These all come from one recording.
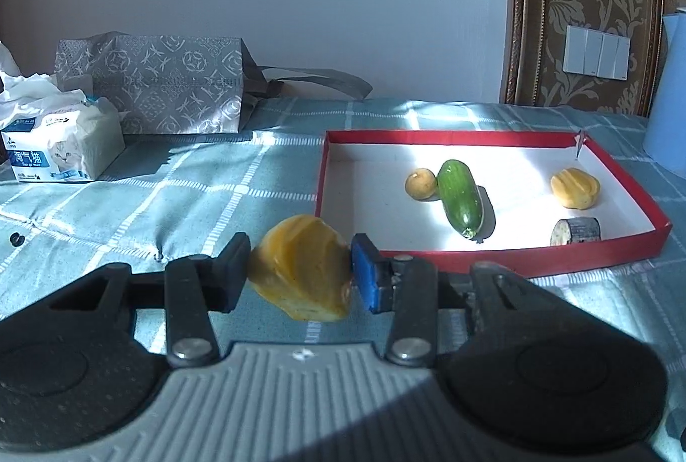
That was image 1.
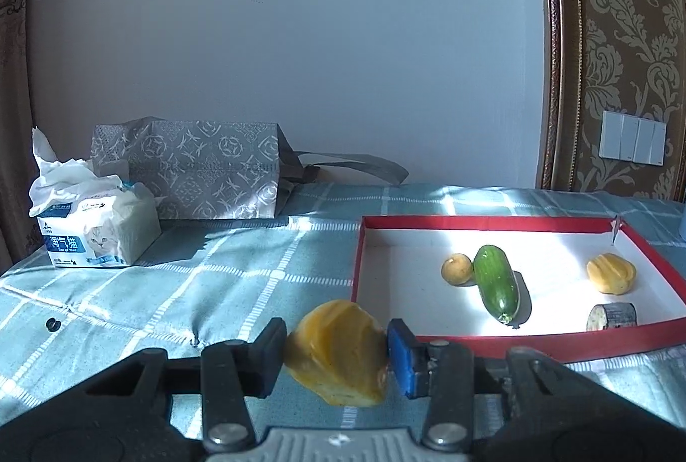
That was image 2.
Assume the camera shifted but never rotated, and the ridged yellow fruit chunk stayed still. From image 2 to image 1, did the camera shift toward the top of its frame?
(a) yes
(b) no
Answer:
(b) no
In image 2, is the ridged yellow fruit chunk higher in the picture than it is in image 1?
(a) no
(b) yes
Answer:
(a) no
